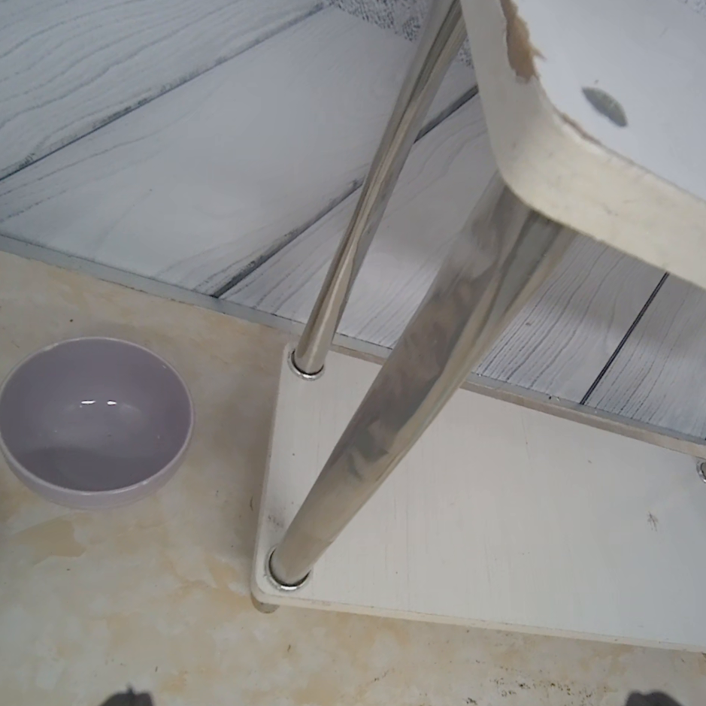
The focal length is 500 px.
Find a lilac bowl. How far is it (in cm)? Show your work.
Pixel: (94, 418)
Edge pixels: (75, 338), (113, 505)
Size in the image = √((113 - 75)² + (505 - 338)²) = 171 px
Real size ≈ 11.6 cm
Depth = focal length × real size / size in the image = 500 × 11.6 / 171 = 33.9 cm
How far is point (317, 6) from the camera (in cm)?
32.7
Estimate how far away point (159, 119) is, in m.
0.376
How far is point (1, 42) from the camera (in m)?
0.335
